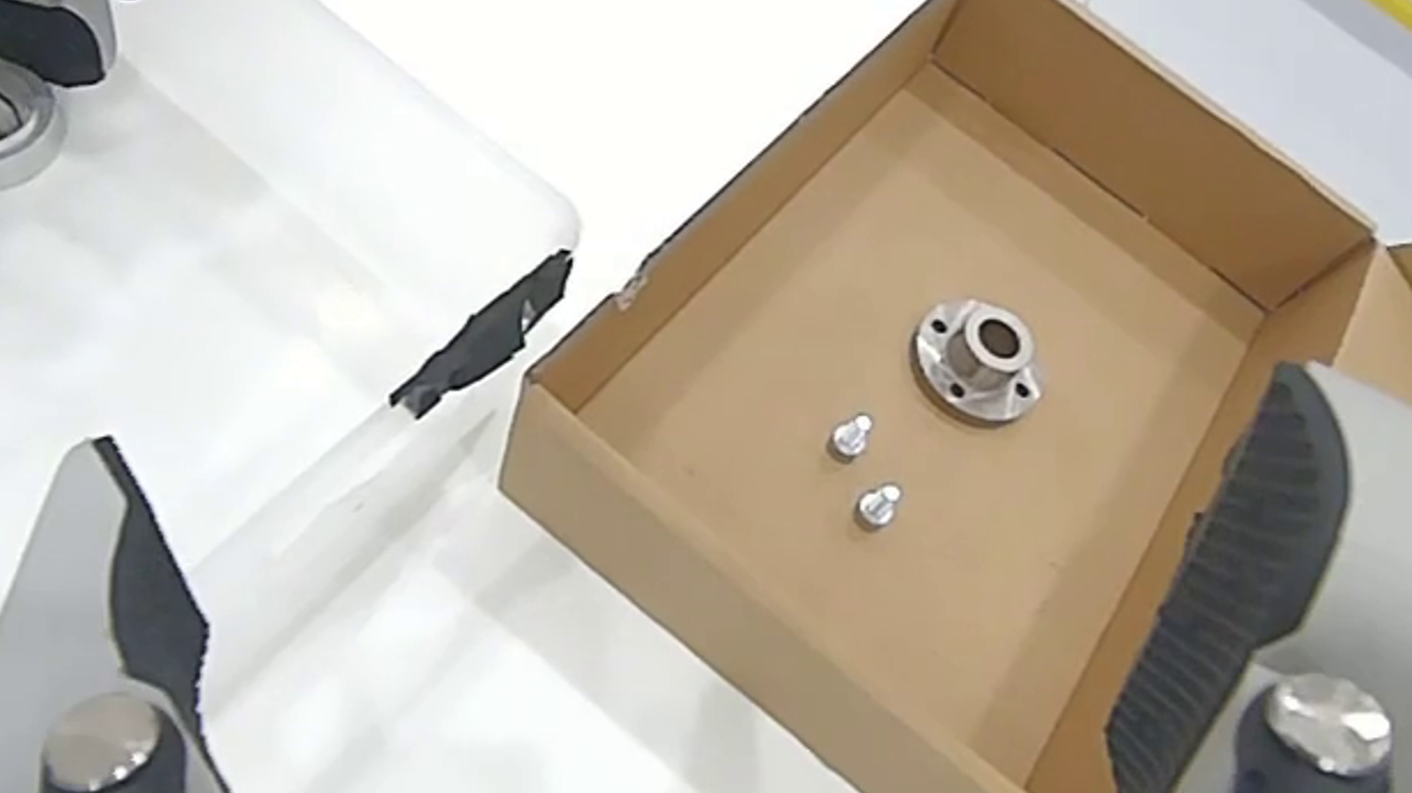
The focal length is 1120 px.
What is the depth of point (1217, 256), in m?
0.515
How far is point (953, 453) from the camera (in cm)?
42.9
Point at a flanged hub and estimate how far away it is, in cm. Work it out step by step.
Location: (985, 355)
Edge pixels: (966, 302), (985, 425)
Size in pixels = √((985 - 966)² + (425 - 302)²) = 124 px
Real size ≈ 4.9 cm
Depth = focal length × real size / size in pixels = 1120 × 4.9 / 124 = 44.3 cm
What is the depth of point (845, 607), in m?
0.387
